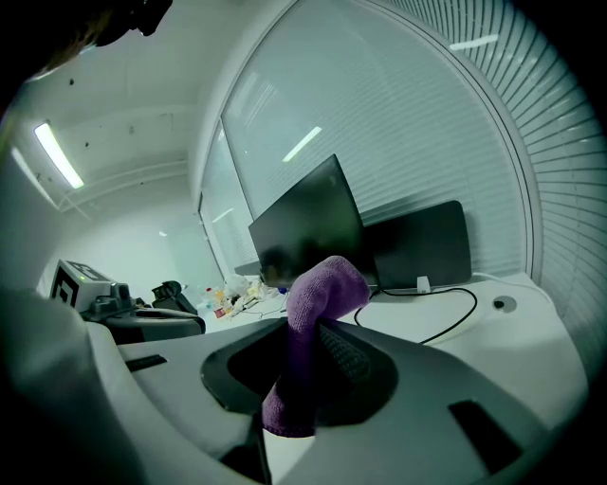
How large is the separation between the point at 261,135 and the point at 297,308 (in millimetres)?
971

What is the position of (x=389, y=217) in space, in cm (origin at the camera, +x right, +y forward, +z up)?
(28.8, 43.1, 9.7)

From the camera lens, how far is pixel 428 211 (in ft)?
1.035

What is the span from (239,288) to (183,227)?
2.416m

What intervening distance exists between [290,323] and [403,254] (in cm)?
44.5

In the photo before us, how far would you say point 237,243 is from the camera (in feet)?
4.491

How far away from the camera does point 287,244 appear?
562 mm

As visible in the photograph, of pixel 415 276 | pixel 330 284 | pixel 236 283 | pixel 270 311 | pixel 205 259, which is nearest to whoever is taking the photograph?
pixel 330 284

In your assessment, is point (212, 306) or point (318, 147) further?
point (212, 306)

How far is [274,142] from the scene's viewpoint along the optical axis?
2.181ft

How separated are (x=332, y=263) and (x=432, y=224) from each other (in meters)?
0.397

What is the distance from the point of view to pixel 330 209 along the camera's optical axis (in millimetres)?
379

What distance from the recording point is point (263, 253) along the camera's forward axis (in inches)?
28.79

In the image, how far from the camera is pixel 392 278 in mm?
444

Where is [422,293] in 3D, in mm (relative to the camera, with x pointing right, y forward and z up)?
(379, 366, -148)

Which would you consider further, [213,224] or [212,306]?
[213,224]

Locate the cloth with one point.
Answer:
(313,313)

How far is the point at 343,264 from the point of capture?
115 mm
